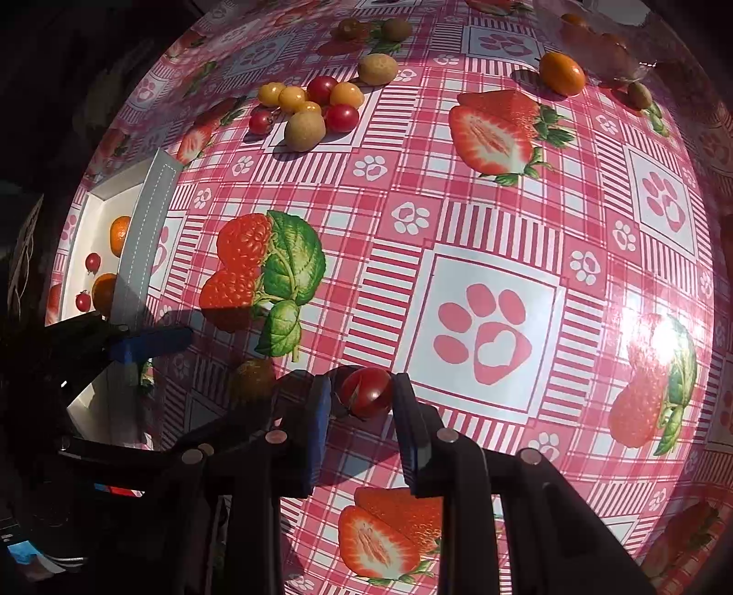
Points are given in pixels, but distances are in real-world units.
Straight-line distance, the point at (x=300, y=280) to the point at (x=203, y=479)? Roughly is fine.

I get 11 centimetres.

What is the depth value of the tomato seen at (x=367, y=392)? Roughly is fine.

Its depth is about 11 centimetres.

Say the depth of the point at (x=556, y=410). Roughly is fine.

11 centimetres from the camera.

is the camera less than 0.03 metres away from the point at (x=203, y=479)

no

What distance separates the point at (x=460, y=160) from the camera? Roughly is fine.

13 centimetres or so.

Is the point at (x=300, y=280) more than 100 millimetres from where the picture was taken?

yes

